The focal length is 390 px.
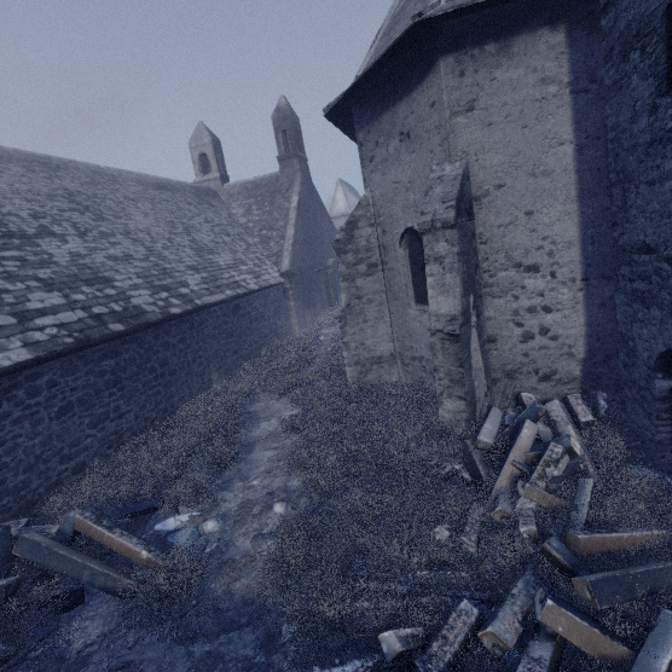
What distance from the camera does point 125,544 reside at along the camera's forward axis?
5.58 m

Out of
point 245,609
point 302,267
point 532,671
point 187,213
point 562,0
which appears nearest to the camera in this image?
point 532,671

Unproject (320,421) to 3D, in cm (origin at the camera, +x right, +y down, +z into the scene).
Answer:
(-32, 188, 878)

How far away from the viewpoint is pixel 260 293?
16107 millimetres

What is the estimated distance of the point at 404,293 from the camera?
936 centimetres

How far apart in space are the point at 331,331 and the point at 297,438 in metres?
10.5

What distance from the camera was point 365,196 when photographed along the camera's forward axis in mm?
9432

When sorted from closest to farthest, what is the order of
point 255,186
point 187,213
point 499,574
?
point 499,574
point 187,213
point 255,186

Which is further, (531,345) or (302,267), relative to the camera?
(302,267)

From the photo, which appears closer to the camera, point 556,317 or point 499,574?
point 499,574

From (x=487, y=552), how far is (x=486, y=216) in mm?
5391

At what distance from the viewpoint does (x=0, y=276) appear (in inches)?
327

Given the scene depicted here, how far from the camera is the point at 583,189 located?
21.1 ft

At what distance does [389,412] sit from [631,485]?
13.7 ft

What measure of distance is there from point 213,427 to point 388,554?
596 centimetres

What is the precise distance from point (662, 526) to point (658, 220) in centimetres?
355

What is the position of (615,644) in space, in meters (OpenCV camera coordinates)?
(2.24, 2.46, 3.15)

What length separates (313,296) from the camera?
21621 millimetres

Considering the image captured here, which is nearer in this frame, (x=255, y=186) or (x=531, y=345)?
(x=531, y=345)

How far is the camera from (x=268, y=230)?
68.0ft

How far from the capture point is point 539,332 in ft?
23.8

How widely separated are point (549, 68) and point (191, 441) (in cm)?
988

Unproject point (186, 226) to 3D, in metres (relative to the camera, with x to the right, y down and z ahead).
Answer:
(-6.38, -4.74, 16.59)
